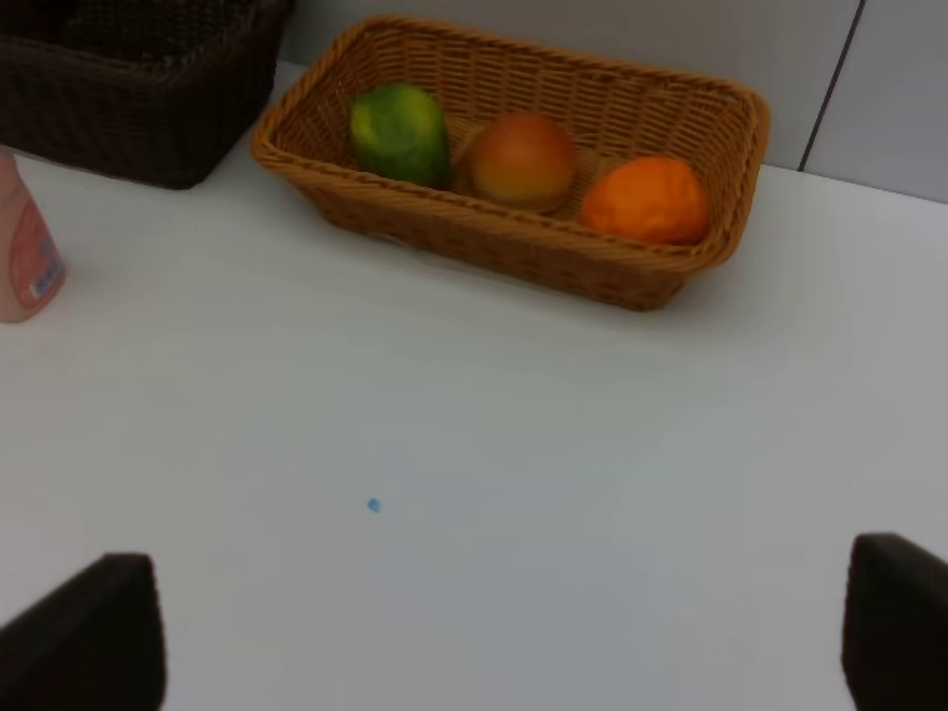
**Question:** Which way is the pink bottle @ <31, 265>, left or right of the gripper jaws?
**Answer:** left

**Question:** By how much should the gripper move forward to bring its tips level with the pink bottle @ <31, 265>?
**Answer:** 378 millimeters

